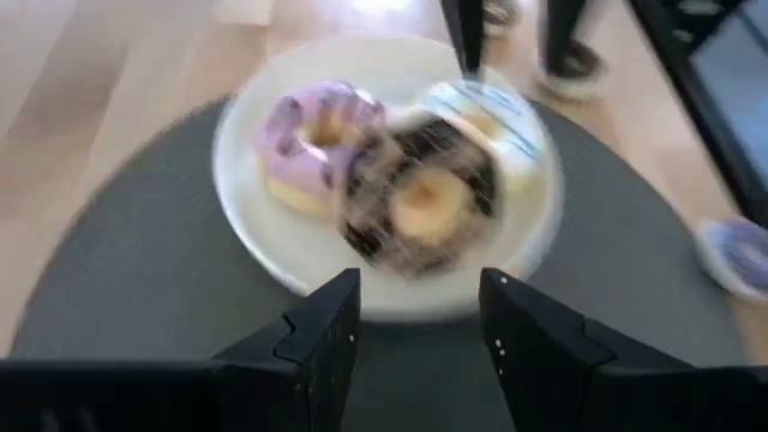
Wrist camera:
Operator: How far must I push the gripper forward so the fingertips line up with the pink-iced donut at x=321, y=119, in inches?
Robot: I'd say 5.2 inches.
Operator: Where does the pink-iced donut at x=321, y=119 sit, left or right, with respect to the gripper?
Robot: The answer is left.
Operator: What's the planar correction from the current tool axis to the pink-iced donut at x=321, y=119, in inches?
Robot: The gripper should go 1.9 inches to the left and 1.3 inches up.
